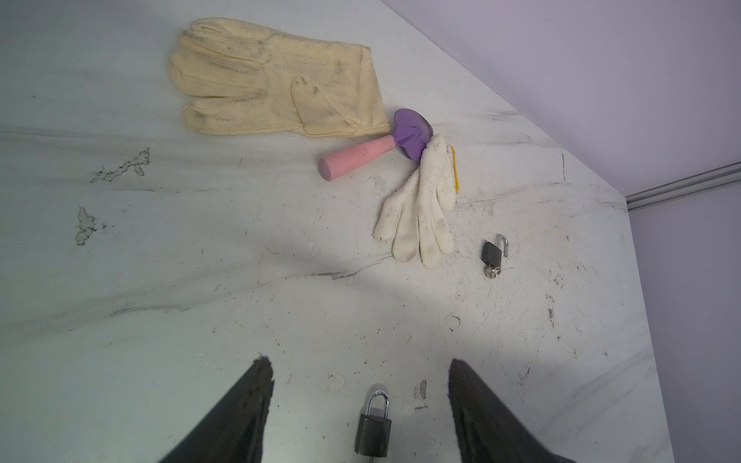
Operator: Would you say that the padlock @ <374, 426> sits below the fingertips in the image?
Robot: Yes.
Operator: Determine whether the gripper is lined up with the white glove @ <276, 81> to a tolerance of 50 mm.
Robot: No.
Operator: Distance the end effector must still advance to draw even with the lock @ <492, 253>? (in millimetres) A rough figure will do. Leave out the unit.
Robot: 265
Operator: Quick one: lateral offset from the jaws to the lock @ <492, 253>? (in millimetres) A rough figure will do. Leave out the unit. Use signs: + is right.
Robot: 195
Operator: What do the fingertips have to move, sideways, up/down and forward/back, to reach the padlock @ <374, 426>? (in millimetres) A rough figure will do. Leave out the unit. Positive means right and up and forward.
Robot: 12, -180, 80
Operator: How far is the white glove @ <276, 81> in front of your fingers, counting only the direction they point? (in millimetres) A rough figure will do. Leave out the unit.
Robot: 280
